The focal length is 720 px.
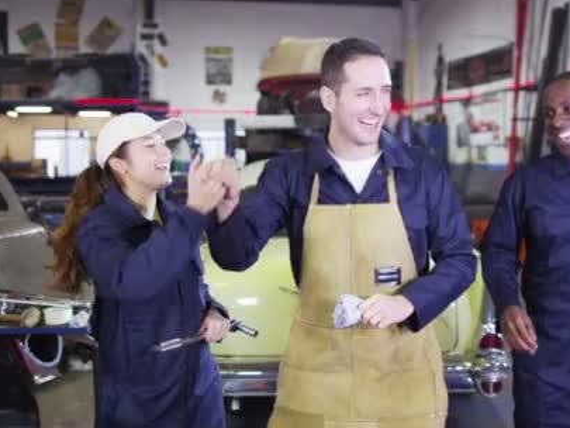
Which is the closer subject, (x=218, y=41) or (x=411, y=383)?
(x=411, y=383)

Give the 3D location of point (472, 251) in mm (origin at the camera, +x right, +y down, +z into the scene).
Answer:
(559, 111, 2120)

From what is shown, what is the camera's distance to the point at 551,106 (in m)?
2.47

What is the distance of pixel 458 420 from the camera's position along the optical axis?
463 centimetres

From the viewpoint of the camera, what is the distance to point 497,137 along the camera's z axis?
12.5 meters

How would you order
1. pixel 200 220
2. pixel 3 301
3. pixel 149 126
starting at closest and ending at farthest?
pixel 200 220 < pixel 149 126 < pixel 3 301

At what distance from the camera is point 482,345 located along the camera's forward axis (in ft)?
11.7

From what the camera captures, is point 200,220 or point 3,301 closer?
point 200,220

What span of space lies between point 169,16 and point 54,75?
2.98 meters

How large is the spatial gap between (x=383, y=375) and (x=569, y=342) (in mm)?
747

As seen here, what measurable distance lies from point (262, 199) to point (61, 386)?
3.78m

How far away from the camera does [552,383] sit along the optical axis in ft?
7.94

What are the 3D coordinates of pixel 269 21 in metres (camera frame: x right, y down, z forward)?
(-0.37, -4.64, 17.27)

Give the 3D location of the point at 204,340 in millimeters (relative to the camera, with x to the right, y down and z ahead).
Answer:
(-276, 434, 2485)

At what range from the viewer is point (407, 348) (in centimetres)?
214

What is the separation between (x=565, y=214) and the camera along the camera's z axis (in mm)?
2457

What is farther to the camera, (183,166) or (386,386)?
(183,166)

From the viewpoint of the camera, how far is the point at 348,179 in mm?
2159

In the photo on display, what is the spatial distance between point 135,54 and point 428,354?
15394mm

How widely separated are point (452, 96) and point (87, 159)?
7986 millimetres

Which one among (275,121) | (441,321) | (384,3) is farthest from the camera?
(384,3)

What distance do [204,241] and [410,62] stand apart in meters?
13.6

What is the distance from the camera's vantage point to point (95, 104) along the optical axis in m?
11.6
